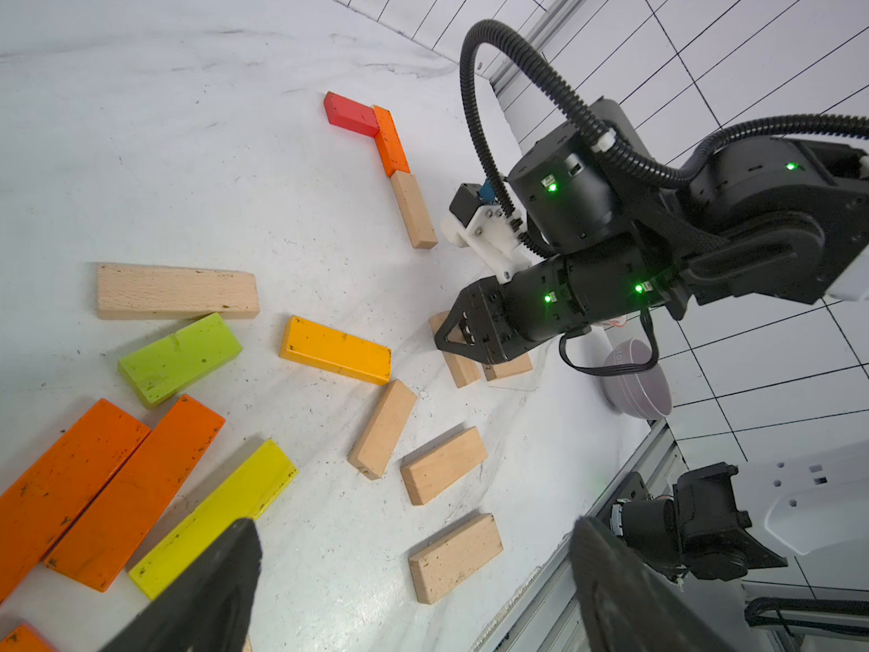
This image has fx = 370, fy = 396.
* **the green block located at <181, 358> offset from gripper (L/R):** left by 13.5 centimetres
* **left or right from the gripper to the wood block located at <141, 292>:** left
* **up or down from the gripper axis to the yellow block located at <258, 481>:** down
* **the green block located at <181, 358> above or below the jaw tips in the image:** above
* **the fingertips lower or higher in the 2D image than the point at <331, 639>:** higher
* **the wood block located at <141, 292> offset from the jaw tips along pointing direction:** 14.5 centimetres
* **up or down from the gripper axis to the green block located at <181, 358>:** down
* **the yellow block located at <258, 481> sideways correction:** left by 9.0 centimetres
